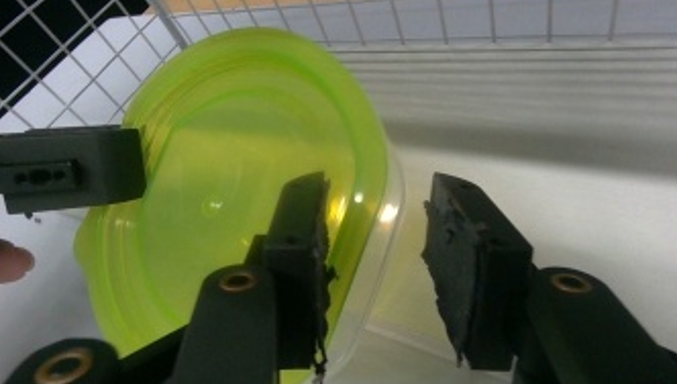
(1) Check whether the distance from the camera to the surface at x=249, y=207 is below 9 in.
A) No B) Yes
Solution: B) Yes
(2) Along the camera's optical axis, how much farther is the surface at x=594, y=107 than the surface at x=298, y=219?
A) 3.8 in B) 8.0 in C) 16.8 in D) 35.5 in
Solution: A) 3.8 in
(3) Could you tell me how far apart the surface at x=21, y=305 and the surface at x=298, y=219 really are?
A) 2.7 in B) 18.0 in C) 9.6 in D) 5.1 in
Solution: C) 9.6 in
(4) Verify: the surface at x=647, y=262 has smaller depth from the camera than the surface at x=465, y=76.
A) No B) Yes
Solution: B) Yes
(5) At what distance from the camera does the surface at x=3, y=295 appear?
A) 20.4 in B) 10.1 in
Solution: B) 10.1 in
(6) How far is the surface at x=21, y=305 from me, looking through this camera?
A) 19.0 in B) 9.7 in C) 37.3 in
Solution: B) 9.7 in
